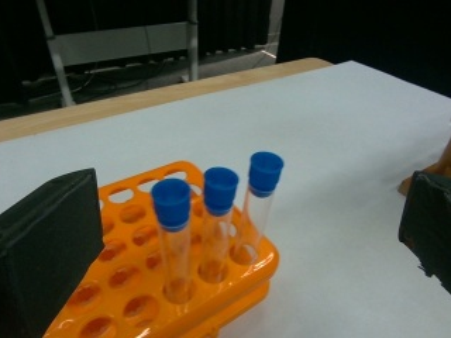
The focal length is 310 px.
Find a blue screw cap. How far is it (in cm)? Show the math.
Position in the image: (220, 176)
Opposite edges: (218, 215), (221, 168)
Size in pixels = √((221 - 218)² + (215 - 168)²) = 47 px
True size ≈ 2.2 cm
Depth = focal length · true size / size in pixels = 310 · 2.2 / 47 = 14.5 cm
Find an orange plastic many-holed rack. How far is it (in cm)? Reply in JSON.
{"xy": [119, 306], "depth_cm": 16.0}
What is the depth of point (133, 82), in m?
2.005
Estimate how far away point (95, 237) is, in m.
0.081
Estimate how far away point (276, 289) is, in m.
0.224
